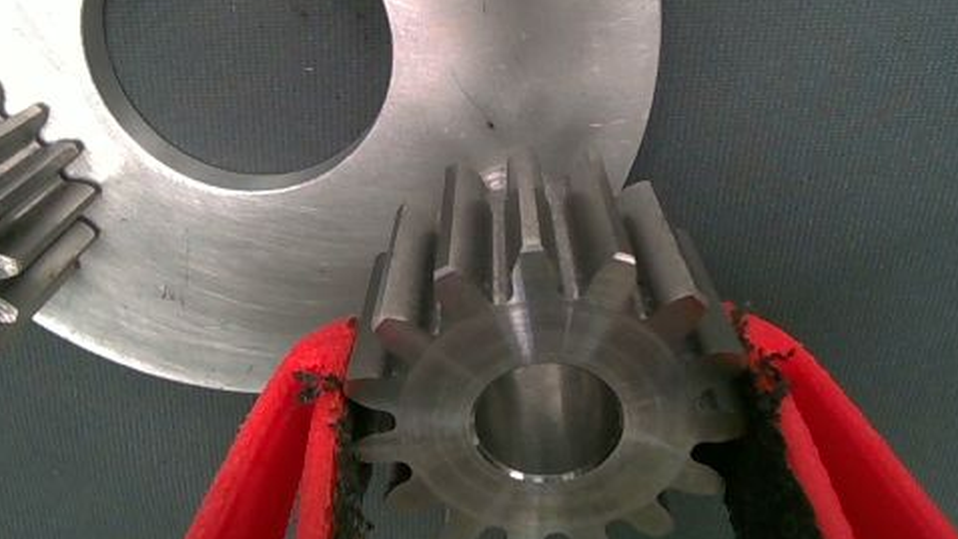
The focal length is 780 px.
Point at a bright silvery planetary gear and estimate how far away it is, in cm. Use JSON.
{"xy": [548, 351], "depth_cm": 7.7}
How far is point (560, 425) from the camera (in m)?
0.085
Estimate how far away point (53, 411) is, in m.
0.156
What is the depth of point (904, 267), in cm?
14.2
